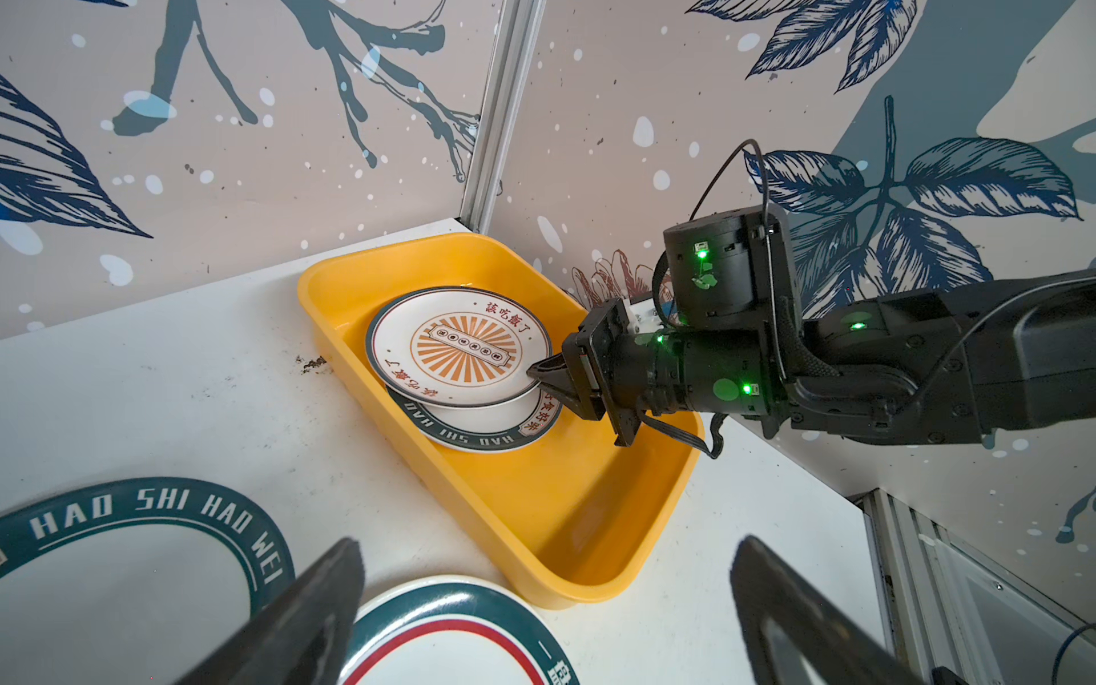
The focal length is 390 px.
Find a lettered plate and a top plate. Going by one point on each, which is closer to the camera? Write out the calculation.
Lettered plate: at (447, 629), depth ≈ 24.6 cm
Top plate: at (454, 343), depth ≈ 40.2 cm
Comparison: 24.6 < 40.2
Closer to the camera: lettered plate
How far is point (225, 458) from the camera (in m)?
0.277
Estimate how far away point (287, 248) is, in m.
0.453
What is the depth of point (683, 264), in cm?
23.0
